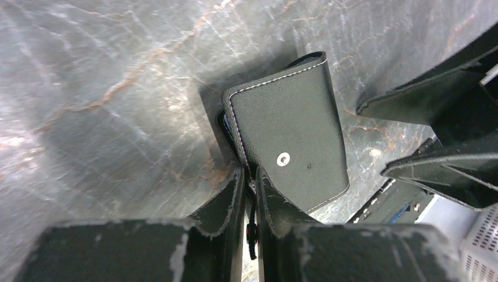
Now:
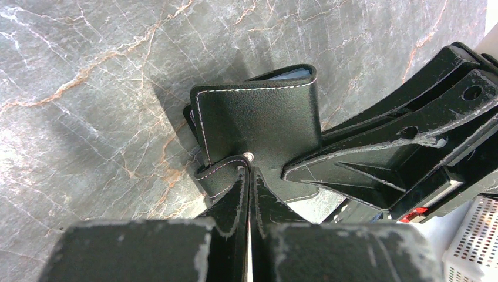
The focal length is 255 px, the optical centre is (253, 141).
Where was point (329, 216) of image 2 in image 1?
[359, 210]
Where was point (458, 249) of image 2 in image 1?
[477, 238]
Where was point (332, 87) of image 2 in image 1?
[371, 79]
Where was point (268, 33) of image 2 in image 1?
[312, 22]
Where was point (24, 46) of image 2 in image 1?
[75, 46]
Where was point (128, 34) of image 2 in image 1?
[175, 29]
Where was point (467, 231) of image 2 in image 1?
[486, 220]
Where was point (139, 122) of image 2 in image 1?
[185, 123]
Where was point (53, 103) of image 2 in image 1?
[103, 106]
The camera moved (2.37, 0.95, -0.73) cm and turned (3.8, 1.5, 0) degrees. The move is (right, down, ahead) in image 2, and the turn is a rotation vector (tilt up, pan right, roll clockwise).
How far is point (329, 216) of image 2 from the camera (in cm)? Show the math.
Match in image 1: (359, 210)
Lens distortion: small
Corrected for the turn = (359, 210) rotated by (-3.8, -1.5, 0) degrees = (353, 228)
Disparity in x = 353 - 329 = 24 px
Pixels from centre = 353 - 253 = 100 px
Depth = (focal length · move right - pixels from centre · move ahead) / disparity = (255 · 2.37 - 100 · (-0.73)) / 24 = (604.35 - (-73)) / 24 = 677.35 / 24 = 28.2 cm
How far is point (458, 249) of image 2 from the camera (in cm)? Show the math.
Match in image 1: (477, 238)
Lens distortion: small
Corrected for the turn = (477, 238) rotated by (-3.8, -1.5, 0) degrees = (471, 255)
Disparity in x = 471 - 458 = 13 px
Pixels from centre = 471 - 253 = 218 px
Depth = (focal length · move right - pixels from centre · move ahead) / disparity = (255 · 2.37 - 218 · (-0.73)) / 13 = (604.35 - (-159.14)) / 13 = 763.49 / 13 = 58.7 cm
